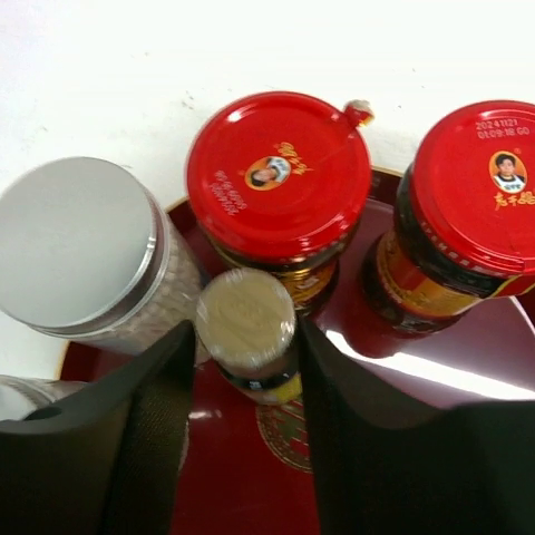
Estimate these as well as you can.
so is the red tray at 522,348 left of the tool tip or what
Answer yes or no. no
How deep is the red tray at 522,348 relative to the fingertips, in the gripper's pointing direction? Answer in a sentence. Along the tool axis, the red tray at 522,348 sits beyond the tool tip by 1.9 inches.
